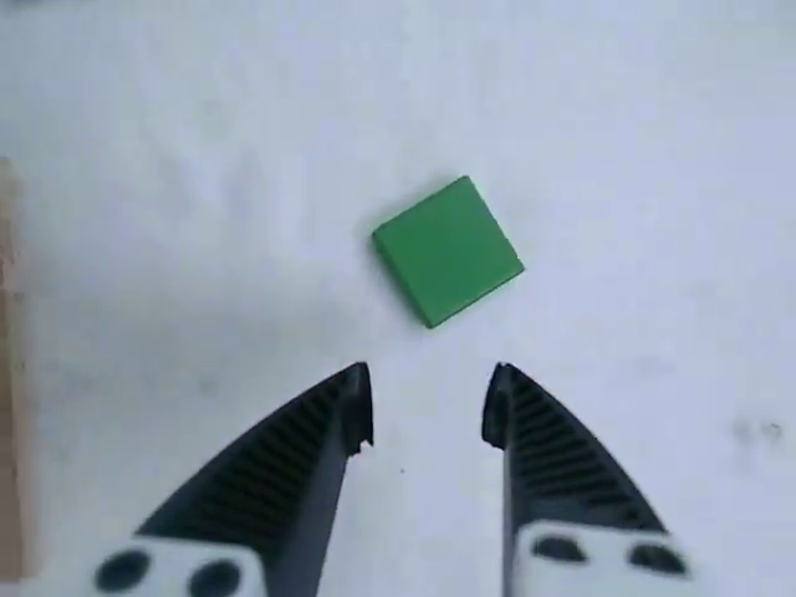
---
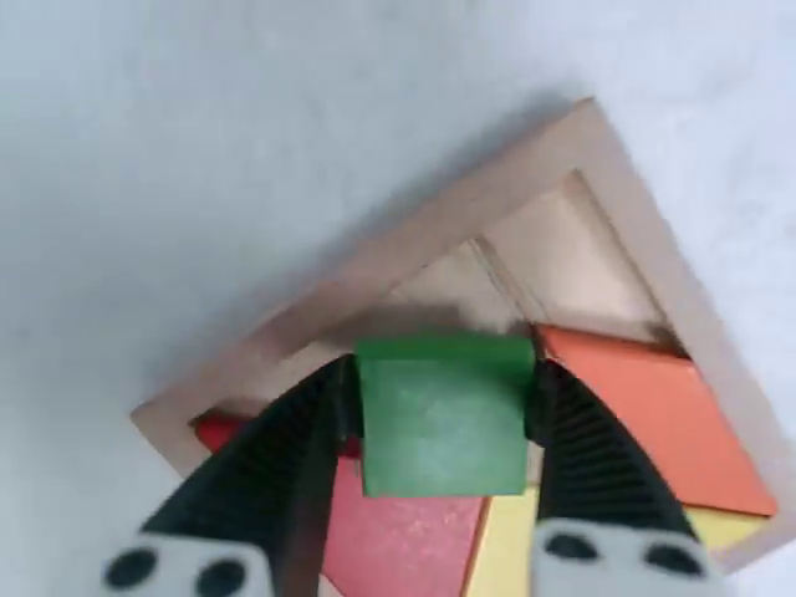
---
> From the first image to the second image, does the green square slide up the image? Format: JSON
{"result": "no"}
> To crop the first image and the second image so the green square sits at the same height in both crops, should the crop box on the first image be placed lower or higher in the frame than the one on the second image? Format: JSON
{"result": "higher"}
